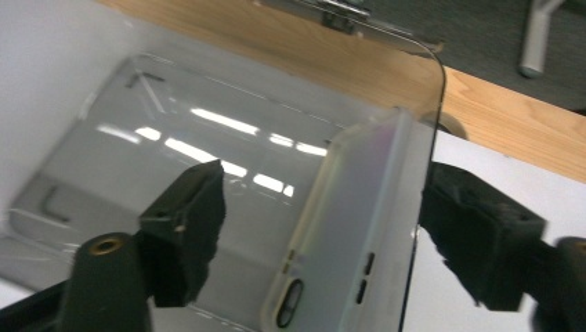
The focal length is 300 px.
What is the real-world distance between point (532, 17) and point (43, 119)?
1705mm

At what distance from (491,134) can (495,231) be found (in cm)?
27.4

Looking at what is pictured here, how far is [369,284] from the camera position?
13.5 centimetres

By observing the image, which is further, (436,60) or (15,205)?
(15,205)

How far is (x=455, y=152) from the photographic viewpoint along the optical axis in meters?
0.255

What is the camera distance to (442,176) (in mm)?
88

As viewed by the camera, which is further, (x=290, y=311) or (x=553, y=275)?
(x=290, y=311)

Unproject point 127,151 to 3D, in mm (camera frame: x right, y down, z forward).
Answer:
(-123, -10, 223)

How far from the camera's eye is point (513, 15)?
51.36 inches

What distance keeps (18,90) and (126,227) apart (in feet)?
0.475

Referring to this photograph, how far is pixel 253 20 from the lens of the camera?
0.930 ft

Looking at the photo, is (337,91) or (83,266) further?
(337,91)

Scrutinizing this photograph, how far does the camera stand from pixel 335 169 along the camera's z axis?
235 mm

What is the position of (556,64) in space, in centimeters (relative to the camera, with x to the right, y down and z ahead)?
(107.6, -41.3, 121.8)

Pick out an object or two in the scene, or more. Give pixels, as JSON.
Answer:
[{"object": "phone", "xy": [350, 228]}]

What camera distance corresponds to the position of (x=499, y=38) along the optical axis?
1244 mm

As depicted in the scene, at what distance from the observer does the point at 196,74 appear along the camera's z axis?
0.255 metres

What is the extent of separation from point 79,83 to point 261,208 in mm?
179
